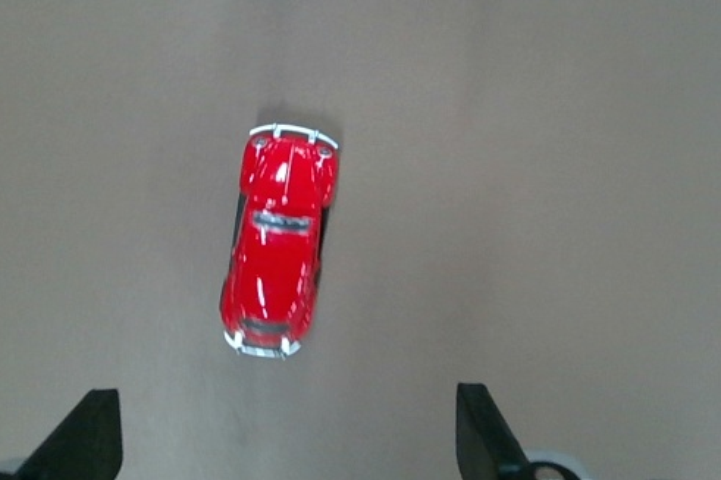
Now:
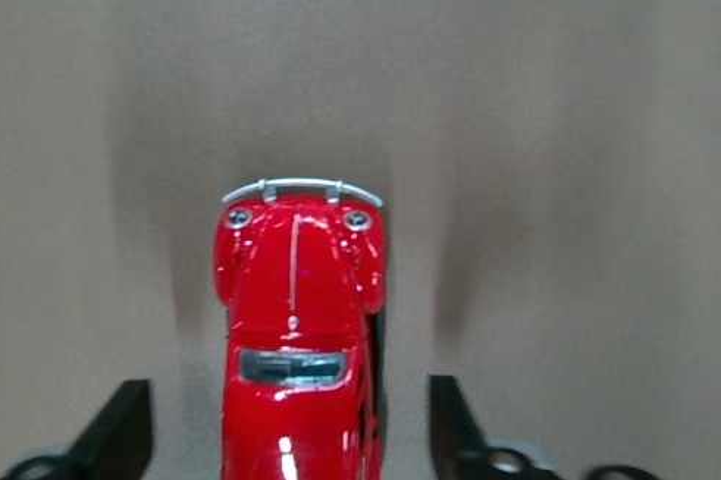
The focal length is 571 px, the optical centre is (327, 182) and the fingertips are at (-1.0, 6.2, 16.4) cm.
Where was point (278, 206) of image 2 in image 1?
[281, 140]
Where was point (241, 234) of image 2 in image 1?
[260, 152]
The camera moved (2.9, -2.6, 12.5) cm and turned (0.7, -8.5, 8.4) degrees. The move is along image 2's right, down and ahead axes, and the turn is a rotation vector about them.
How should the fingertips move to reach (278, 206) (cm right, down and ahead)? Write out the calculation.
In image 1: (281, 140)
Lens distortion: small
Corrected for the turn = (281, 140) rotated by (-0.7, 8.5, -8.4) degrees = (360, 148)
Parallax in x = 360 - 278 = 82 px
Pixels from centre = 360 - 327 = 33 px
Depth = (focal length * move right - pixels from centre * move ahead) / parallax = (571 * 2.9 - 33 * 12.5) / 82 = (1655.9 - 412.5) / 82 = 1243.4 / 82 = 15.2 cm
Right of the camera = (x - centre x) * depth / focal length = (278 - 327) * 15.2 / 571 = -1.3 cm
Down from the camera = (y - centre y) * depth / focal length = (206 - 182) * 15.2 / 571 = 0.6 cm
Offset = (right, down, depth) - fingertips = (-1.3, 0.6, 15.2) - (-1.0, 6.2, 16.4) = (-0.3, -5.6, -1.2) cm
Between the fingers? no
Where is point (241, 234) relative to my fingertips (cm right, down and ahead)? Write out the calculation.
In image 1: (260, 152)
Lens distortion: small
Corrected for the turn = (260, 152) rotated by (-0.7, 8.5, -8.4) degrees = (342, 163)
Parallax in x = 342 - 241 = 101 px
Pixels from centre = 342 - 327 = 15 px
Depth = (focal length * move right - pixels from centre * move ahead) / parallax = (571 * 2.9 - 15 * 12.5) / 101 = (1655.9 - 187.5) / 101 = 1468.4 / 101 = 14.5 cm
Right of the camera = (x - centre x) * depth / focal length = (241 - 327) * 14.5 / 571 = -2.2 cm
Down from the camera = (y - centre y) * depth / focal length = (234 - 182) * 14.5 / 571 = 1.3 cm
Offset = (right, down, depth) - fingertips = (-2.2, 1.3, 14.5) - (-1.0, 6.2, 16.4) = (-1.2, -4.9, -1.9) cm
Between the fingers? no
